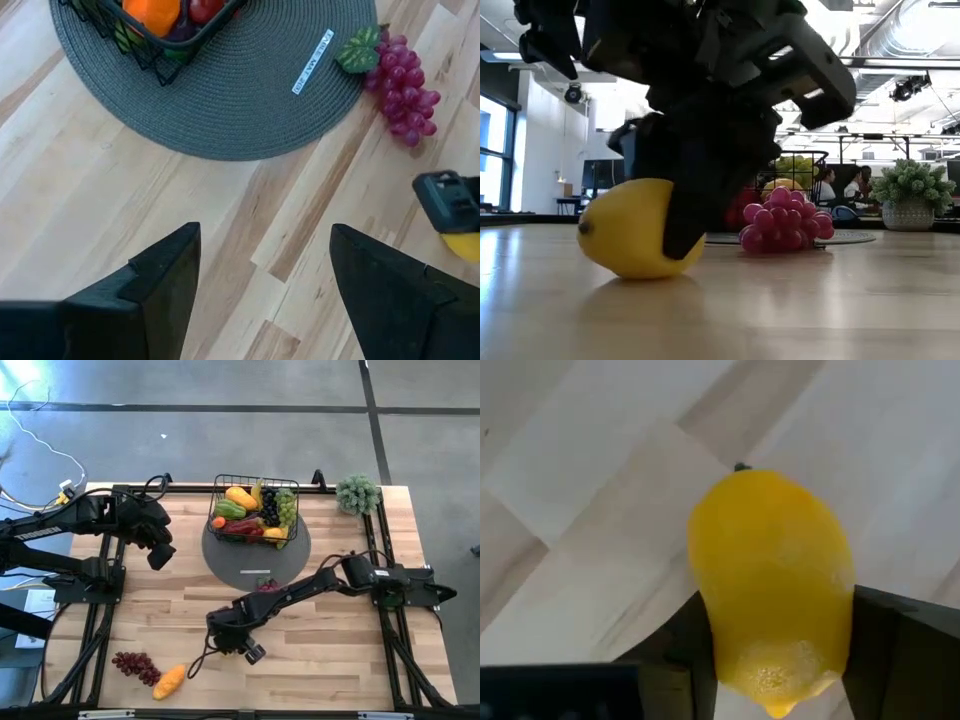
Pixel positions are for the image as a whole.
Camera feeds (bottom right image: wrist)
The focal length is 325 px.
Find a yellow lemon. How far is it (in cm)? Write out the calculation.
Location: (771, 585)
Endpoints: (749, 470), (804, 699)
Span in pixels = √((804 - 749)² + (699 - 470)²) = 236 px
True span ≈ 6.2 cm
Depth = focal length × true span / span in pixels = 325 × 6.2 / 236 = 8.5 cm
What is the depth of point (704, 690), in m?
0.085
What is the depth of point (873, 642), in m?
0.073
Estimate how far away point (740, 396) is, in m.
0.120
